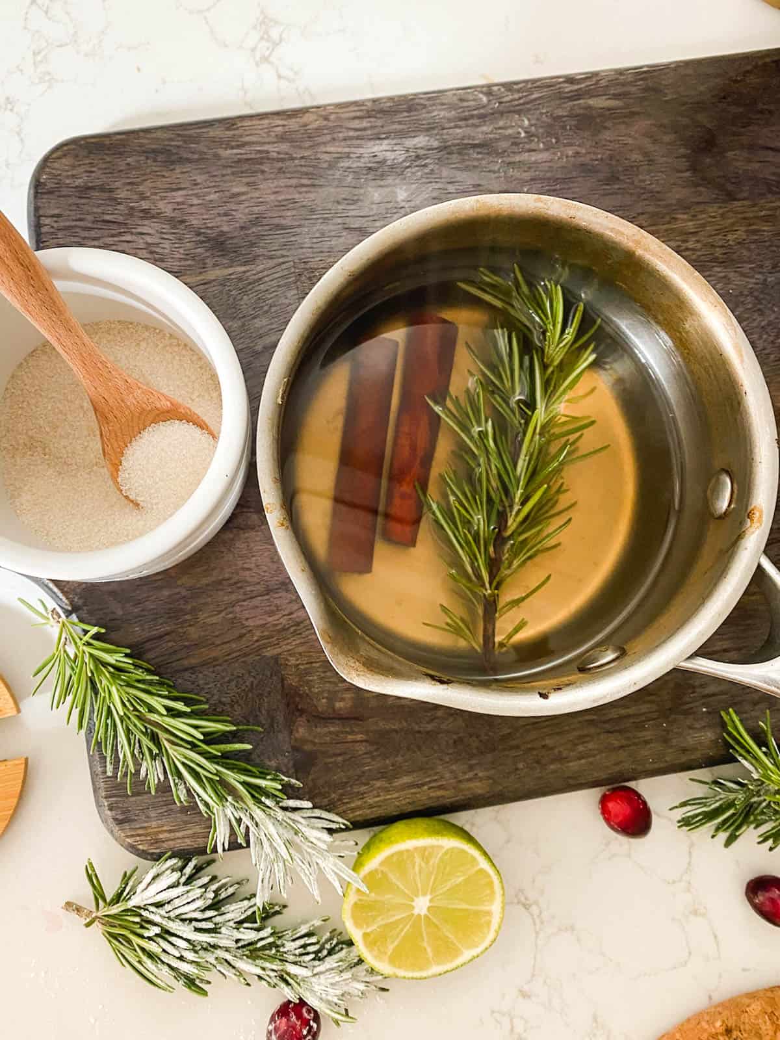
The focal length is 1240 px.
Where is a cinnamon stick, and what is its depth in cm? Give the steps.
Position in the image: (363, 457)
Edges: (348, 571), (377, 336)
Span in pixels = √((377 − 348)² + (571 − 336)²) = 237 px
Real span ≈ 7.2 cm
Distance from the camera = focal length × real span ÷ span in pixels = 1240 × 7.2 ÷ 237 = 37.7 cm
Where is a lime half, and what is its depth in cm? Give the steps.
Position in the image: (424, 899)
Edges: (376, 967), (469, 834)
Span in pixels = √((469 − 376)² + (967 − 834)²) = 162 px
Real span ≈ 5.3 cm
Distance from the camera = focal length × real span ÷ span in pixels = 1240 × 5.3 ÷ 162 = 40.6 cm
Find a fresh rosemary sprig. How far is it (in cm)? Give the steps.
Position in the image: (512, 452)
Edges: (487, 668), (540, 284)
Span in pixels = √((540 − 487)² + (668 − 284)²) = 388 px
Real span ≈ 11.7 cm
Distance from the camera = focal length × real span ÷ span in pixels = 1240 × 11.7 ÷ 388 = 37.4 cm
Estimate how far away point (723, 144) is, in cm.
40.1
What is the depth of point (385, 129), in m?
0.395
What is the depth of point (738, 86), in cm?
40.2
